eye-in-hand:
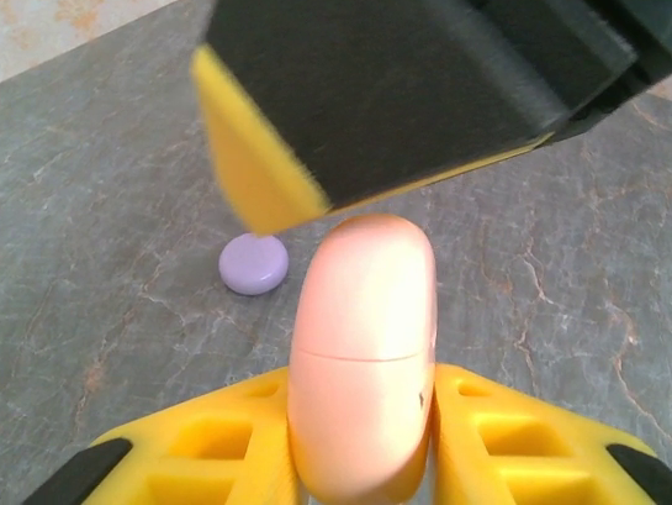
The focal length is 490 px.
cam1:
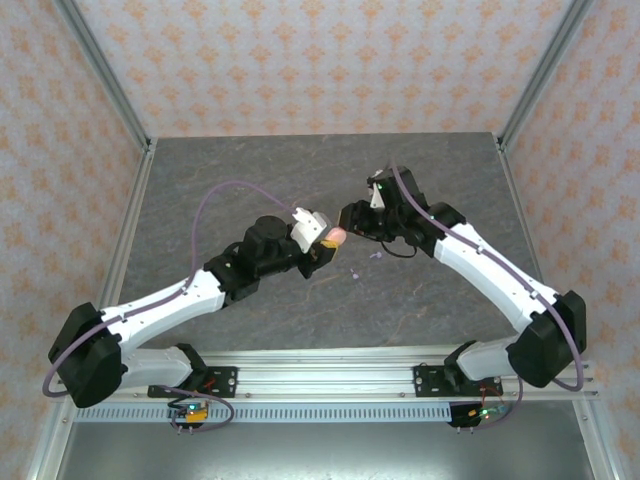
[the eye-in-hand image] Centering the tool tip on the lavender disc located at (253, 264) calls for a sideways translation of 8.0 centimeters left.
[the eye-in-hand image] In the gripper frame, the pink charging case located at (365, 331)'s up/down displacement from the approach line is 2.5 centimeters up.
